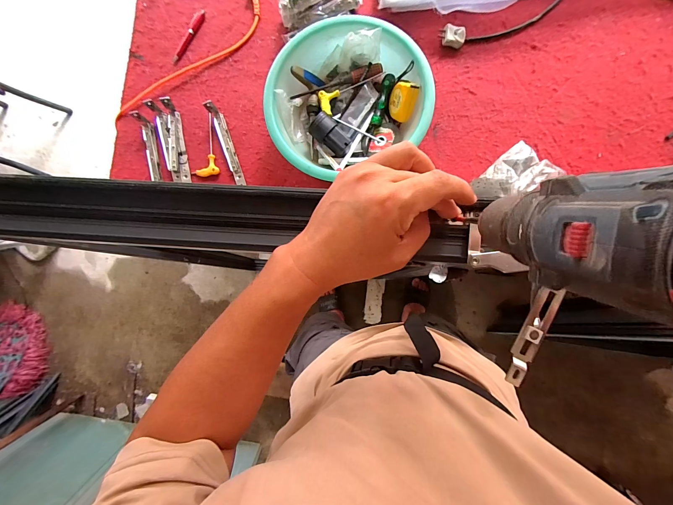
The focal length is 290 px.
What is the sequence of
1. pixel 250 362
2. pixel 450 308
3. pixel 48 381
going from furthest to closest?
pixel 48 381
pixel 450 308
pixel 250 362

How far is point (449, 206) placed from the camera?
26.5cm

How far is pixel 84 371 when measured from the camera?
5.084 ft

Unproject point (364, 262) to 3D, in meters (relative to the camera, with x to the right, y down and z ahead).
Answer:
(0.023, 0.008, 0.236)

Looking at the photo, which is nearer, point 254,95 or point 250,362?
point 250,362

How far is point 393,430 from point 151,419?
23.1 centimetres

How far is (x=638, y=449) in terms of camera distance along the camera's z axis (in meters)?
1.338

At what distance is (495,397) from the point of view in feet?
1.175

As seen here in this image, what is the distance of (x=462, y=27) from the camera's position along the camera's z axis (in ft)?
2.041

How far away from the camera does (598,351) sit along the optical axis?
1350mm

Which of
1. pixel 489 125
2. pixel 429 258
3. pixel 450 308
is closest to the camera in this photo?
pixel 429 258

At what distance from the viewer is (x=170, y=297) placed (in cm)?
151.0

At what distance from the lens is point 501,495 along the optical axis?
21.3 centimetres

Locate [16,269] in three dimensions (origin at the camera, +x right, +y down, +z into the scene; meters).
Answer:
(-1.723, 0.091, 1.555)

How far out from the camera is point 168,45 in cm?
70.3

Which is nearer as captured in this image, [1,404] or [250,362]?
[250,362]

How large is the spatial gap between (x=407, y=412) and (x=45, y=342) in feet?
6.885

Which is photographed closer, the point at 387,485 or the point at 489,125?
the point at 387,485

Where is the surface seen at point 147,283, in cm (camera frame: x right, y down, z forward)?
(-101.0, 16.7, 154.1)

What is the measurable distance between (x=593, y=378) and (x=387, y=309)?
1.013 metres

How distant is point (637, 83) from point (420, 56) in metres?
0.491

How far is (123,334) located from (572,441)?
7.612 ft

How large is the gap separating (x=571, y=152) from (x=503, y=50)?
26.7 centimetres
